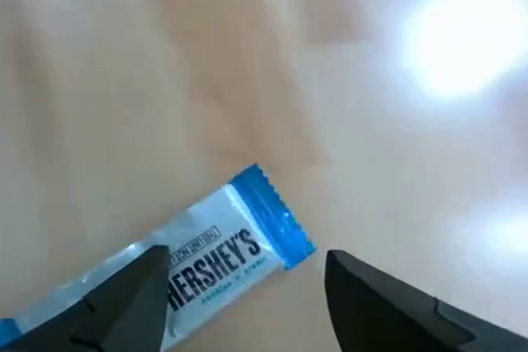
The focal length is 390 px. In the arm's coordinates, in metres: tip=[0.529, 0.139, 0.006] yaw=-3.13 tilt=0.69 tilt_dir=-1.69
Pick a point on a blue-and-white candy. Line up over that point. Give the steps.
Blue-and-white candy: pixel (196, 274)
Going straight down, the gripper lands at: (257, 272)
Offset right in the picture ≈ -0.017 m
Offset up in the picture ≈ -0.001 m
Picture right, in the arm's axes = (cos(yaw), sin(yaw)) = (cos(-3.13), sin(-3.13)) = (-1.000, -0.012)
Picture up, in the arm's axes = (-sin(yaw), cos(yaw)) = (0.012, -1.000)
Move = offset right × picture right + offset up × picture up = -0.017 × (-1.000, -0.012) + (-0.001) × (0.012, -1.000) = (0.017, 0.001) m
Goal = tip + move = (0.529, 0.139) + (0.017, 0.001) = (0.546, 0.140) m
Distance to move = √(0.017² + 0.001²) = 0.017 m
Already lined up (within 0.02 m)? 0.017 < 0.02, so yes
